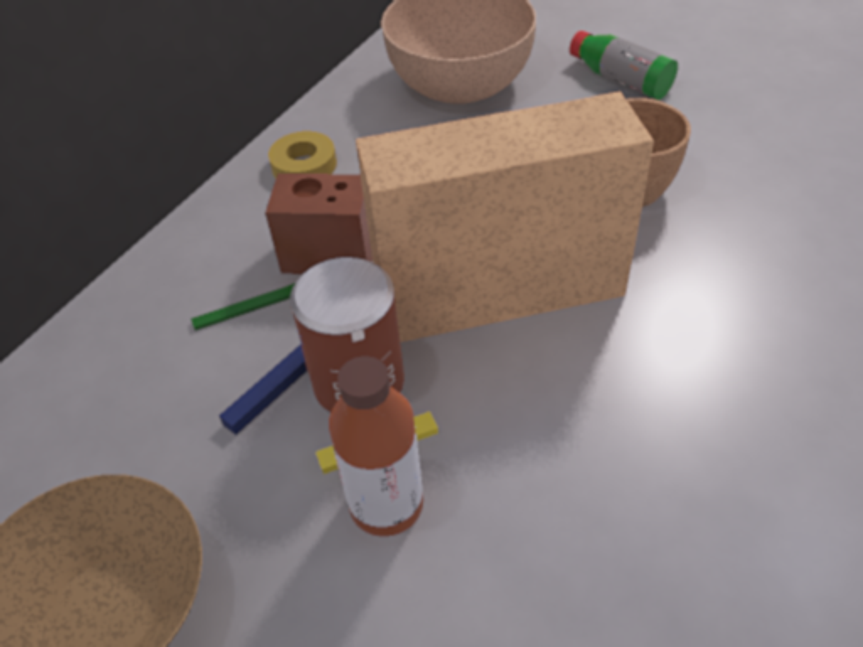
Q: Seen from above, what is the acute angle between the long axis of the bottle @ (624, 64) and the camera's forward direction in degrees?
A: 43
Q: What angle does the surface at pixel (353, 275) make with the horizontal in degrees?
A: 0
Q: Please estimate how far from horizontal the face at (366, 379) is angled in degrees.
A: 0
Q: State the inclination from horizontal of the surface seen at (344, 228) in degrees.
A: 90
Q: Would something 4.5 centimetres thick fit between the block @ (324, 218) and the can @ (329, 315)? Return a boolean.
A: true
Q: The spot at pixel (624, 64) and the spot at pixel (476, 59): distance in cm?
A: 17.4
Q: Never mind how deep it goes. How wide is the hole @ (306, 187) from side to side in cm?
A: 2.7
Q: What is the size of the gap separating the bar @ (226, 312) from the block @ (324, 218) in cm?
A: 1.2
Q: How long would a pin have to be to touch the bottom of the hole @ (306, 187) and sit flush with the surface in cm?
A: 1.0
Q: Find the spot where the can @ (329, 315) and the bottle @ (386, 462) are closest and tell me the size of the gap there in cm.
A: 4.7
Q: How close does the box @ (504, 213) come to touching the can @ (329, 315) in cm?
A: 1.0
